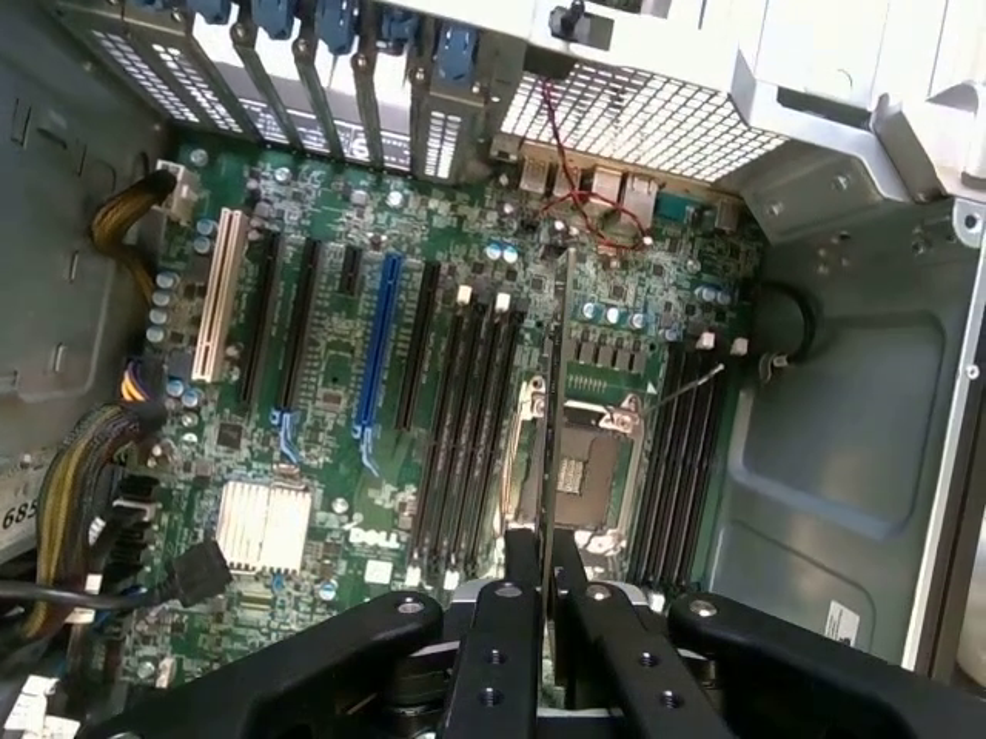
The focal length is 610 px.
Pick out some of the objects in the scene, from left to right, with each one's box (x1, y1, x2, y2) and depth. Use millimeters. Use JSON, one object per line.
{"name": "black yellow cable bundle", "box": [18, 405, 145, 640], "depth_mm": 227}
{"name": "black yellow cable bundle", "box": [89, 169, 177, 303], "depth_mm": 240}
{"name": "green motherboard", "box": [102, 139, 761, 687], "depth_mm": 315}
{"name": "black yellow cable bundle", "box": [120, 362, 151, 403], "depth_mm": 273}
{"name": "black cable connector", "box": [126, 400, 168, 437], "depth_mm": 249}
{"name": "black cable connector", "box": [159, 540, 233, 607], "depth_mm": 268}
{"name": "silver heatsink", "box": [216, 482, 311, 573], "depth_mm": 310}
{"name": "red wire", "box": [541, 79, 647, 249], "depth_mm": 316}

